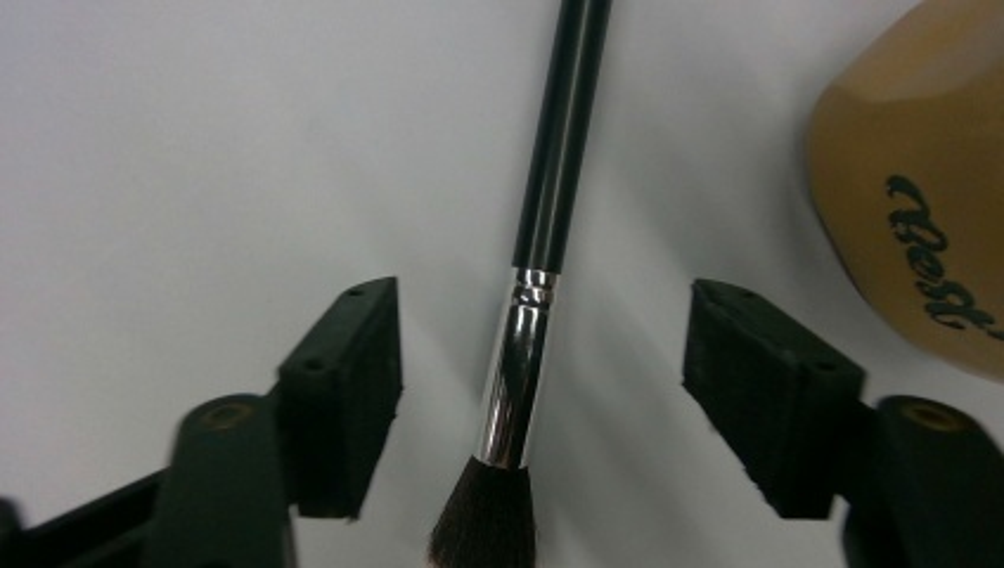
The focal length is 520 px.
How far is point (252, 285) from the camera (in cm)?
13.0
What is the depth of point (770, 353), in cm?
7.4
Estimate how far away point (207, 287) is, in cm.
13.0
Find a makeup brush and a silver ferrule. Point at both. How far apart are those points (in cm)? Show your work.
Makeup brush: pixel (486, 526), depth: about 11.4 cm
Silver ferrule: pixel (522, 341), depth: about 11.8 cm
Offset across the image: about 4.2 cm
Depth offset = 11.8 - 11.4 = 0.4 cm
Total distance = sqrt(offset across the image^2 + depth offset^2) = sqrt(4.2^2 + 0.4^2) = 4.2 cm
